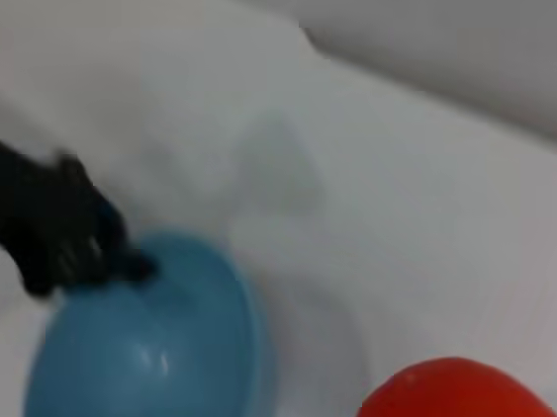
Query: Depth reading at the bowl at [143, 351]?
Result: roughly 0.375m
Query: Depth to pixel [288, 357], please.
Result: roughly 0.374m
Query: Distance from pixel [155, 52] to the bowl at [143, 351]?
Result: roughly 0.285m
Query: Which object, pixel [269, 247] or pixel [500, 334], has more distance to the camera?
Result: pixel [269, 247]
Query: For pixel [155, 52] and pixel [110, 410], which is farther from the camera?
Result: pixel [155, 52]
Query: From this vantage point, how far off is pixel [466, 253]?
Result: roughly 0.382m
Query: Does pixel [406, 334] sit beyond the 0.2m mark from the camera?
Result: yes
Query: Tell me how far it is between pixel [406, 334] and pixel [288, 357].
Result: roughly 0.073m
